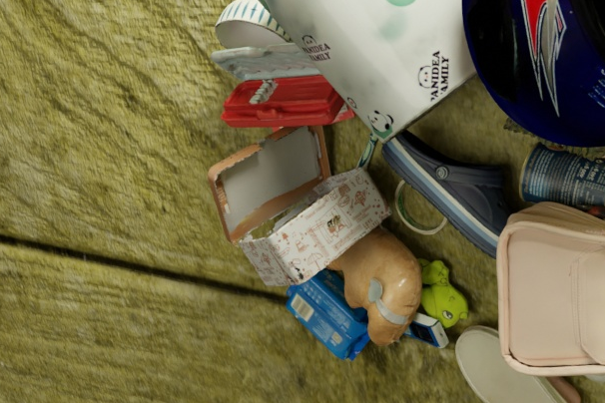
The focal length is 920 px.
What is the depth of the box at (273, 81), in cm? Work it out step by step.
Endpoints: (220, 117), (346, 105)
Physical size ≈ 16.9 cm
Size in the image = √((346 - 220)² + (117 - 105)²) = 127 px
Distance = focal length × physical size / size in the image = 920 × 16.9 / 127 = 122.4 cm
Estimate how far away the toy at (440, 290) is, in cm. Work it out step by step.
Endpoints: (419, 259), (455, 324)
Physical size ≈ 10.4 cm
Size in the image = √((455 - 419)² + (324 - 259)²) = 74 px
Distance = focal length × physical size / size in the image = 920 × 10.4 / 74 = 129.3 cm
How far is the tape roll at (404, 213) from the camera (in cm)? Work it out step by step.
Endpoints: (395, 188), (442, 229)
Physical size ≈ 8.6 cm
Size in the image = √((442 - 395)² + (229 - 188)²) = 62 px
Distance = focal length × physical size / size in the image = 920 × 8.6 / 62 = 127.6 cm
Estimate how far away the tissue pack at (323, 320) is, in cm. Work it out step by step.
Endpoints: (290, 285), (358, 353)
Physical size ≈ 14.5 cm
Size in the image = √((358 - 290)² + (353 - 285)²) = 96 px
Distance = focal length × physical size / size in the image = 920 × 14.5 / 96 = 139.0 cm
